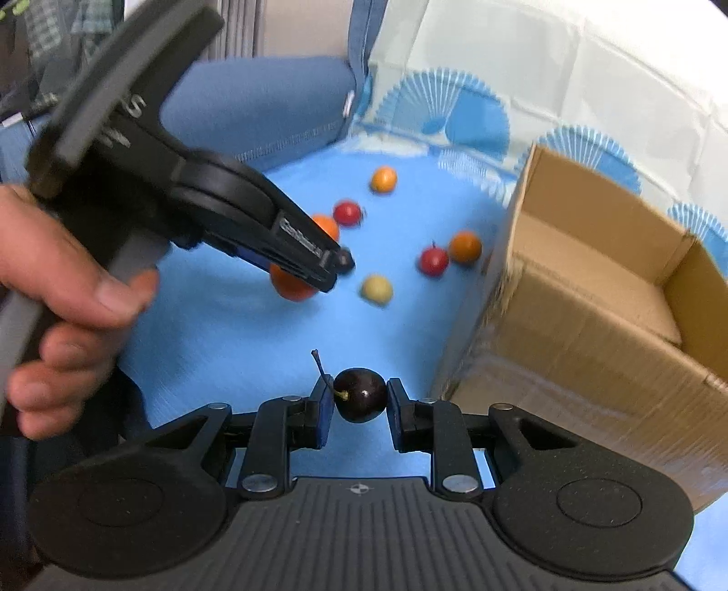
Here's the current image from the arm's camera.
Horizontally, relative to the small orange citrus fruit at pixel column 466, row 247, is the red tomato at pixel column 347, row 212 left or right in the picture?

left

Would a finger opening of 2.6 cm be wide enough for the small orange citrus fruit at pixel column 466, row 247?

No.

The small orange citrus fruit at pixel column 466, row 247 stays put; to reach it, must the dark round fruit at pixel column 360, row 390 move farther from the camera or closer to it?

farther

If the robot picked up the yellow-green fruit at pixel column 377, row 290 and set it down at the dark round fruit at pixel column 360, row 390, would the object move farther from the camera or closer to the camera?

closer

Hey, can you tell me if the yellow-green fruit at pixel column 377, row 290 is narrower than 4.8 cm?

Yes.

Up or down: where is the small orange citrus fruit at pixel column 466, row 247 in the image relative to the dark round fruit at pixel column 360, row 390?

up

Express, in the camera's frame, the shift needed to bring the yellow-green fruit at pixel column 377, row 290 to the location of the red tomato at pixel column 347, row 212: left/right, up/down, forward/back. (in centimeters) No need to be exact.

3 left / 9 up / 8 forward

